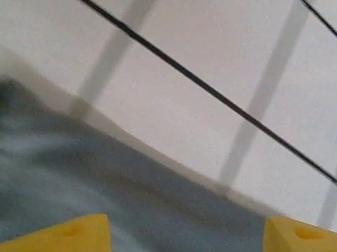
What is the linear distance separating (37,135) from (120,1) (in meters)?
0.08

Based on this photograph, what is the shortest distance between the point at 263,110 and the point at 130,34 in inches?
4.03

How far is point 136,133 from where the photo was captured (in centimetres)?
18.9

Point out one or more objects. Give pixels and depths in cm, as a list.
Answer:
- table [210, 26]: 20.7 cm

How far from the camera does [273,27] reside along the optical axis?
23.0 cm

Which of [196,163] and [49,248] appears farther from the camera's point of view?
[196,163]

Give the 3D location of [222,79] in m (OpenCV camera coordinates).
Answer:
(0.033, -0.029, 0.212)

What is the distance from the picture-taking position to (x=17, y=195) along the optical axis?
0.16 metres

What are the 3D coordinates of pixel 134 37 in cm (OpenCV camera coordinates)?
(-1.8, -4.9, 18.7)

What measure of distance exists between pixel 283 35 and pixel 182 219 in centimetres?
14.1

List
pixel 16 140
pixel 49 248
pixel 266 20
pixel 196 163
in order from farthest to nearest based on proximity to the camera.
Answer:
pixel 266 20 > pixel 196 163 > pixel 16 140 > pixel 49 248

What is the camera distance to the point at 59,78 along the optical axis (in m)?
0.17

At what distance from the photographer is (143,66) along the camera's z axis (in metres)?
0.19

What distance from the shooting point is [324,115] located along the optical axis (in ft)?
0.83

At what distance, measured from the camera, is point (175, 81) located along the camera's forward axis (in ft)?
0.65

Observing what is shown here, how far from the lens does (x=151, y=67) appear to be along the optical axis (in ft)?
0.63

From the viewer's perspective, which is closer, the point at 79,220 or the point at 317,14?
the point at 79,220
